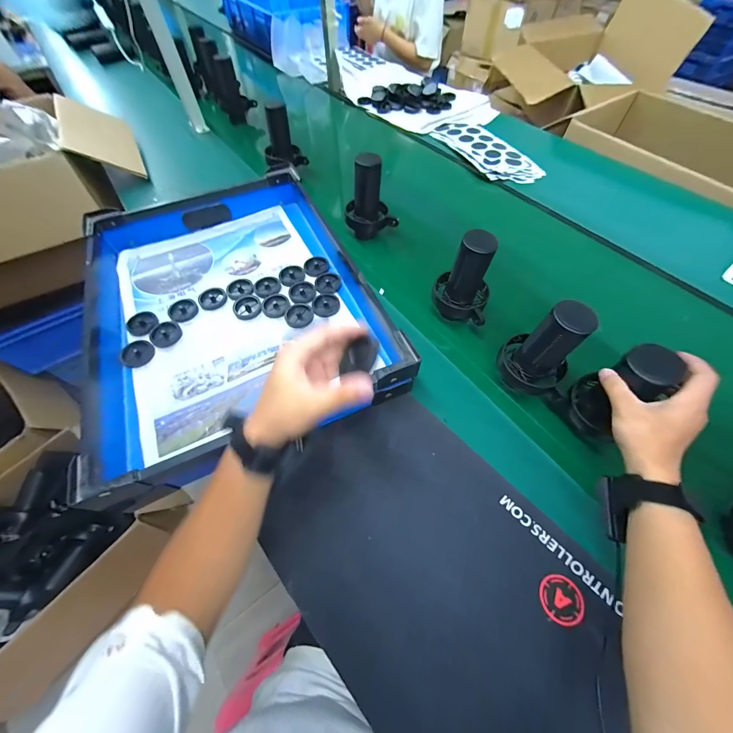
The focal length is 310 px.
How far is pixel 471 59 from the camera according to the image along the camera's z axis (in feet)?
5.746

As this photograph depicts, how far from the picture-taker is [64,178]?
1008 mm

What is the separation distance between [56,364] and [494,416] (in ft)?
4.539

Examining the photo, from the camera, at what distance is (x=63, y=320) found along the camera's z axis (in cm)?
102.2

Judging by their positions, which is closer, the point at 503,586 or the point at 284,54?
the point at 503,586

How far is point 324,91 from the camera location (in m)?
1.214

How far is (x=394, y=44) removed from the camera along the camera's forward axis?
125.2 centimetres

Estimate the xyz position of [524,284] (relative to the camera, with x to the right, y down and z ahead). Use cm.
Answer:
(45.6, -23.6, 90.0)

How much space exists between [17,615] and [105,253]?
903 mm

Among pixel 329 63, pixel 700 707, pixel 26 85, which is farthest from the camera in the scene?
pixel 26 85

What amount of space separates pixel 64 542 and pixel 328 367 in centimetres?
102.2

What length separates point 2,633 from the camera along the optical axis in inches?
28.46

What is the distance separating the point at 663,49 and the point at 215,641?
8.141 feet

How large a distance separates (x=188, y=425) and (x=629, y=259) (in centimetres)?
95.7

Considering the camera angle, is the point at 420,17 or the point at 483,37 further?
the point at 483,37

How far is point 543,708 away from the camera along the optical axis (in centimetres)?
31.9

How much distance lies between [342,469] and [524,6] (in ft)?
7.939

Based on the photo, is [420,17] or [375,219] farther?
[420,17]

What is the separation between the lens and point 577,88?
3.851ft

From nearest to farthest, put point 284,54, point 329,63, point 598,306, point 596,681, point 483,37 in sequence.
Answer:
point 596,681 < point 598,306 < point 329,63 < point 284,54 < point 483,37

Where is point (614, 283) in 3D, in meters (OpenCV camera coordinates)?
(0.584, -0.196, 0.736)

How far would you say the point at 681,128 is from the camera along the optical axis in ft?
3.274

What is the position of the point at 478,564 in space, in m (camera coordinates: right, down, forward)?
(0.140, 0.248, 0.391)
